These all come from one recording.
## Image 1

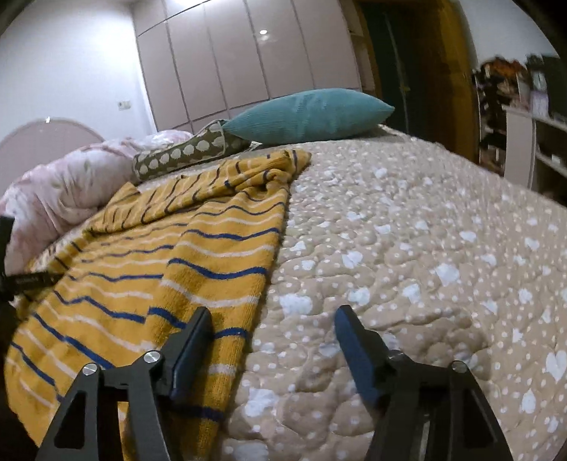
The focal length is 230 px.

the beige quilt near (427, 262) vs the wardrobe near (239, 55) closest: the beige quilt
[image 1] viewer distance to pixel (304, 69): 174 cm
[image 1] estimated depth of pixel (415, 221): 16 cm
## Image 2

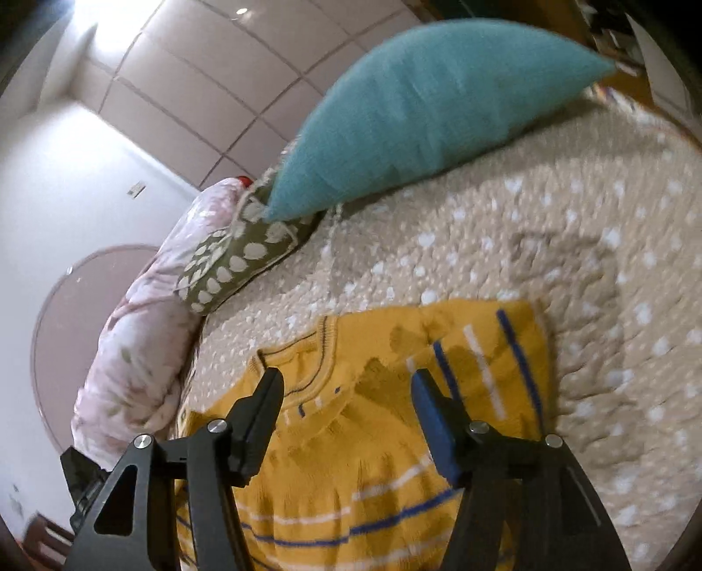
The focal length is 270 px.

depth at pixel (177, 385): 56 cm
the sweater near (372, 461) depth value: 15 cm
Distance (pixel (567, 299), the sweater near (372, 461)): 16 cm
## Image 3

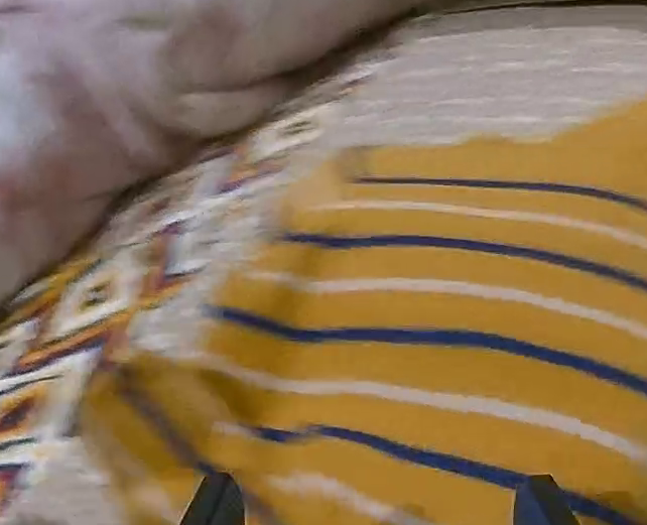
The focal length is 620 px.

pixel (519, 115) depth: 40 cm
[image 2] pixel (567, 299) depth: 13 cm
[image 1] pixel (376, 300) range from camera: 11 cm
